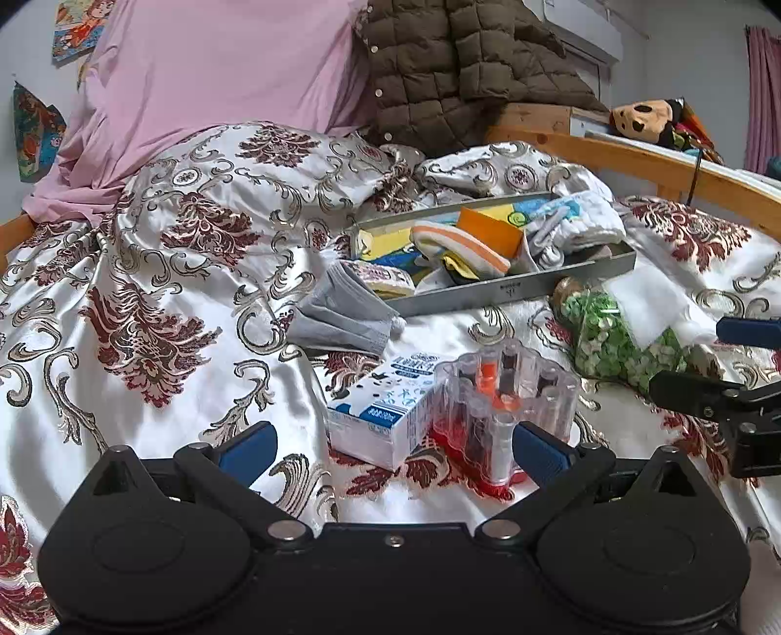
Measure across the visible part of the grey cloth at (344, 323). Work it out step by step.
Physical span: about 8.8 cm
Edge pixels: (309, 293), (381, 355)
Span in pixels = sqrt((381 - 309)^2 + (355 - 293)^2) = 95 px
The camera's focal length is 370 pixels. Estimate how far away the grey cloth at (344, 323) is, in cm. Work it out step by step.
Distance = focal length * physical span / span in pixels = 370 * 8.8 / 95 = 34.3 cm
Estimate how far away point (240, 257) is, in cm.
51.9
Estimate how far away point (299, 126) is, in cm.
96.8
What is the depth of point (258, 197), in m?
0.569
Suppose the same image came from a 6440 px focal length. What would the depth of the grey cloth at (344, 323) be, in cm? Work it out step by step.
Distance = focal length * physical span / span in pixels = 6440 * 8.8 / 95 = 596.5 cm
